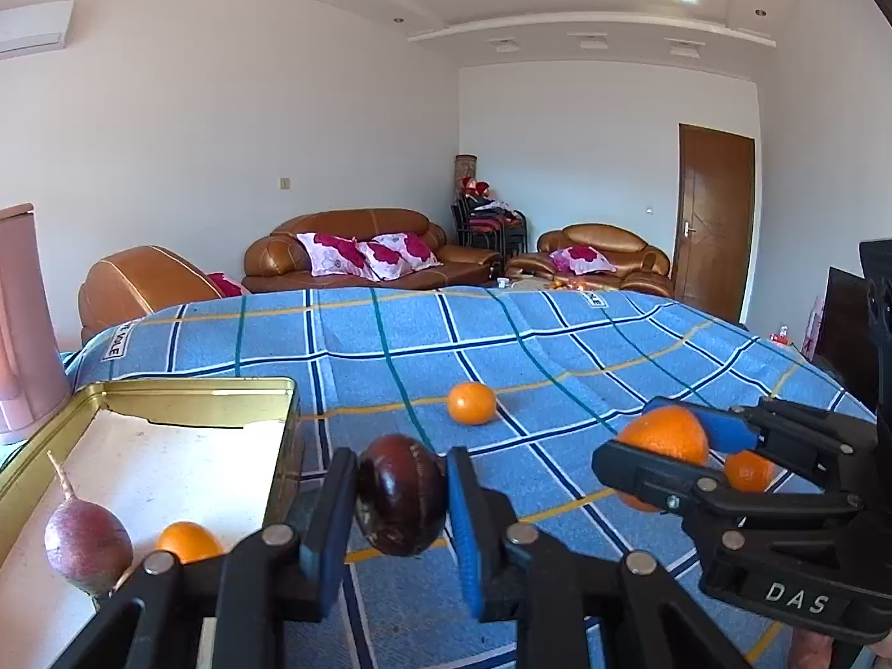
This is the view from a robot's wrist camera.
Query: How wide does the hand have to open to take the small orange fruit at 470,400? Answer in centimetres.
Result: Roughly 4.1cm.
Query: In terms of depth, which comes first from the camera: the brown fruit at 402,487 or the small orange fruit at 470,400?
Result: Going with the brown fruit.
